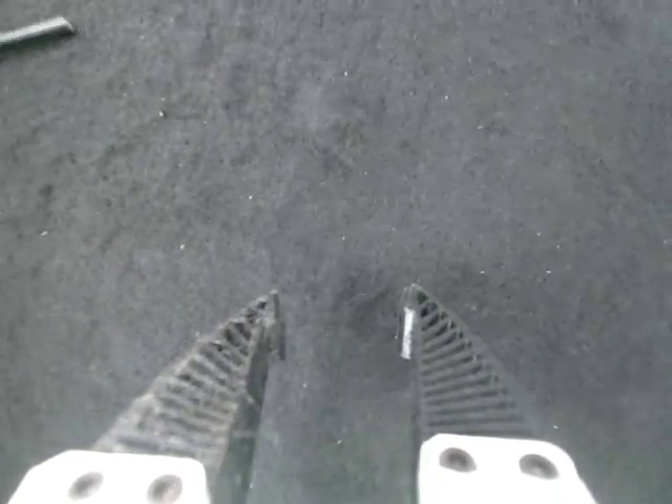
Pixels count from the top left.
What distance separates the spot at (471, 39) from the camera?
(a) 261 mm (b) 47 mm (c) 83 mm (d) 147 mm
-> d
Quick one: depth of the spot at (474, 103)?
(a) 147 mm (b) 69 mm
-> a
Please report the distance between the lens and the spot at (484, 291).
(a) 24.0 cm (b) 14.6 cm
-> b
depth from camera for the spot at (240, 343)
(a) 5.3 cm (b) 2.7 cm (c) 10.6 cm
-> c
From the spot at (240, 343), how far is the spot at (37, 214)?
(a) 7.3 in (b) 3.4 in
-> b
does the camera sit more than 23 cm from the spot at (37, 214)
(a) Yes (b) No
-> b
